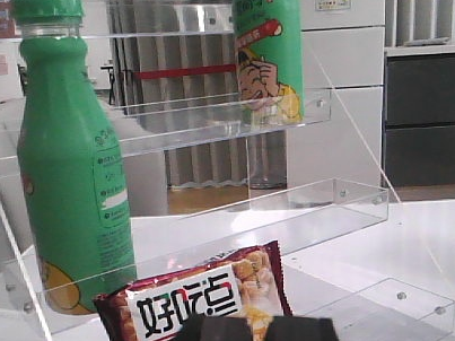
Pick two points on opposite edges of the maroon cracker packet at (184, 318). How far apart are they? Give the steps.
Actual size ≈ 13.1 cm
Opposite edges: (110, 340), (283, 291)
Size in the image = √((283 − 110)² + (340 − 291)²) = 180 px
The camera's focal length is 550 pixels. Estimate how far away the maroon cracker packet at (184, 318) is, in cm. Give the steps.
Depth = focal length × actual size ÷ size in the image = 550 × 13.1 ÷ 180 = 40.0 cm
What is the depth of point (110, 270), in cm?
37.7
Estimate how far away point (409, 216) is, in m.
0.865
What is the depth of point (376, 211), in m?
0.542
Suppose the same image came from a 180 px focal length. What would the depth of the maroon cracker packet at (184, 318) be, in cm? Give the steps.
Depth = focal length × actual size ÷ size in the image = 180 × 13.1 ÷ 180 = 13.1 cm
